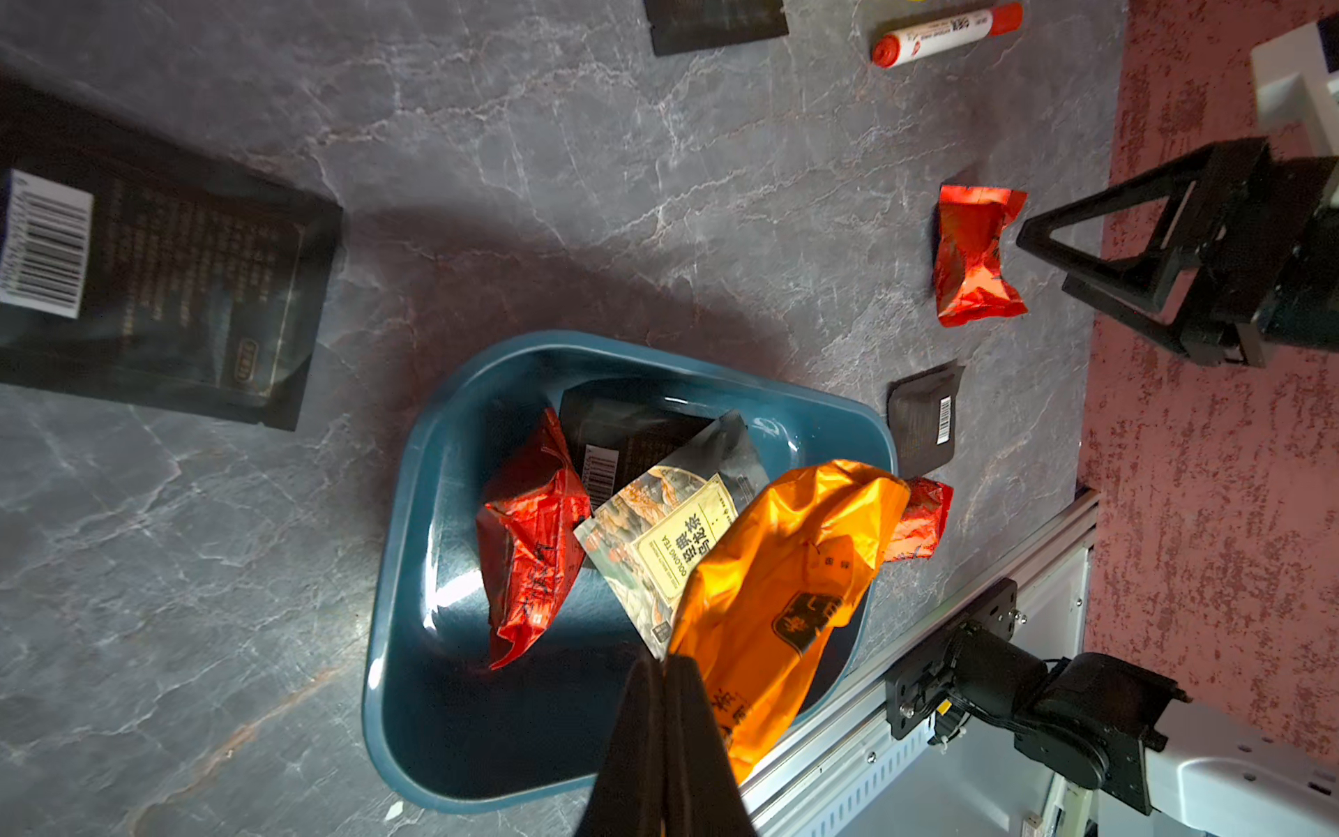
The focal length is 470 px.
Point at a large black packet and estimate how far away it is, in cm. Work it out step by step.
Pixel: (159, 289)
Opposite edges: (129, 403), (173, 140)
Size in pixels = √((173 − 129)² + (403 − 140)²) = 267 px
Real size ≈ 8.0 cm
Depth = focal length × real size ÷ size in pixels = 470 × 8.0 ÷ 267 = 14.1 cm
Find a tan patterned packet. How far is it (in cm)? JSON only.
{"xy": [662, 541], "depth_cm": 20.0}
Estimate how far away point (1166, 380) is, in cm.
51.0
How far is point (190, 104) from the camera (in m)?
0.149
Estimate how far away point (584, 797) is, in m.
0.274
